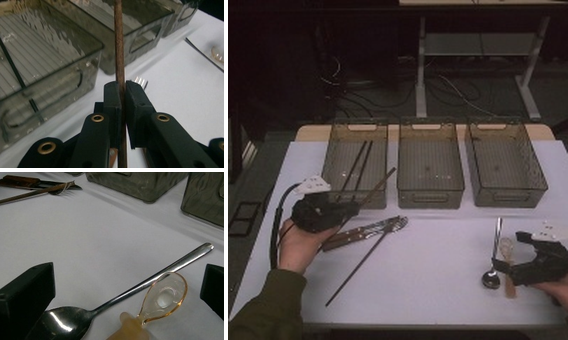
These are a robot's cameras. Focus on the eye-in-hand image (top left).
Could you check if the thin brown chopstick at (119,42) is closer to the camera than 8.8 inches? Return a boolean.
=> True
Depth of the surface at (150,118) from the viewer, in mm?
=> 71 millimeters.
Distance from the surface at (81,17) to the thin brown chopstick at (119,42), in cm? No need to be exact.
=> 13 centimeters.
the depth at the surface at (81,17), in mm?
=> 219 millimeters.
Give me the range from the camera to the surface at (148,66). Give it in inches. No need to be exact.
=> 11 inches.
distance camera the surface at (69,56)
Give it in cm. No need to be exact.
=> 24 centimeters.
